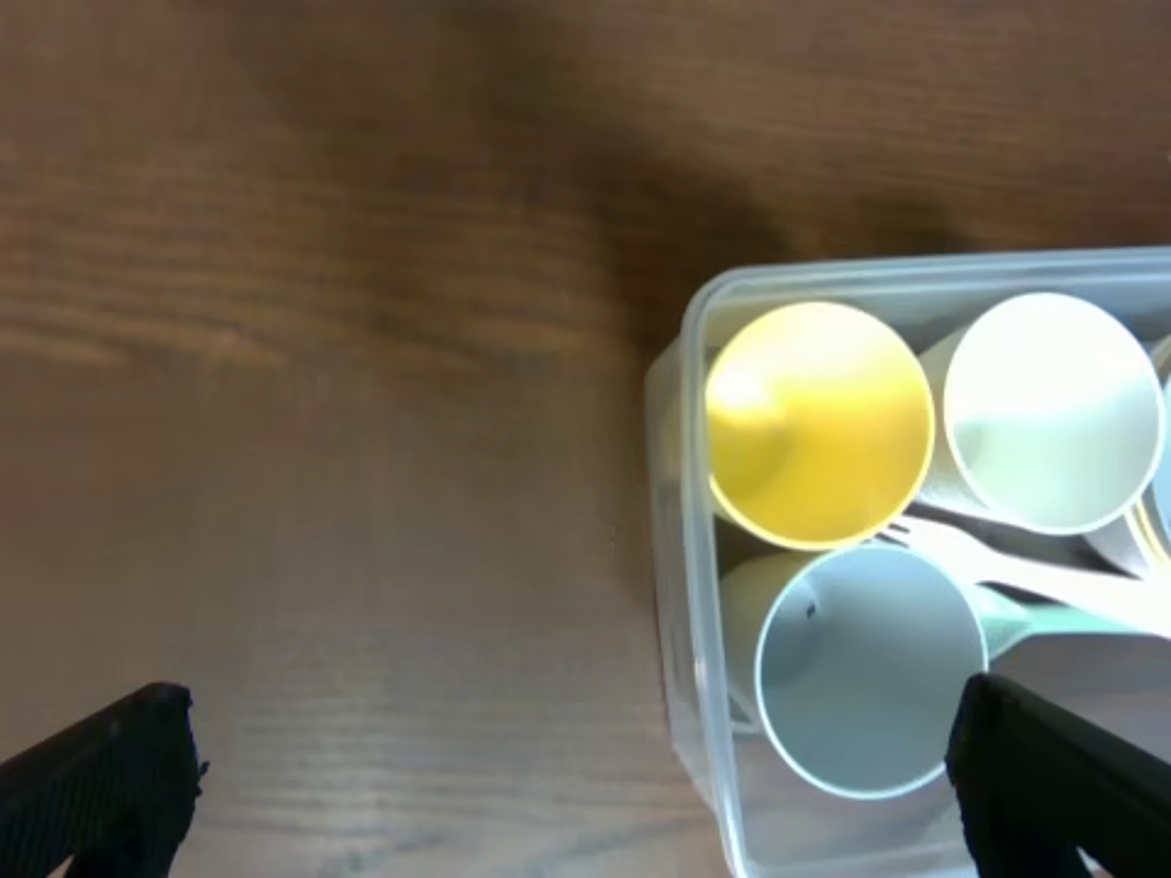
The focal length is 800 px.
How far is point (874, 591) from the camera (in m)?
0.28
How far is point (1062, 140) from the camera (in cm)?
36.5
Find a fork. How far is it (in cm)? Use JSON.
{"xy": [1155, 606], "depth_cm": 33.3}
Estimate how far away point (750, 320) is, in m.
0.25
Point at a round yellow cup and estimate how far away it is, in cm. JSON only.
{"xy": [813, 393], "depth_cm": 28.6}
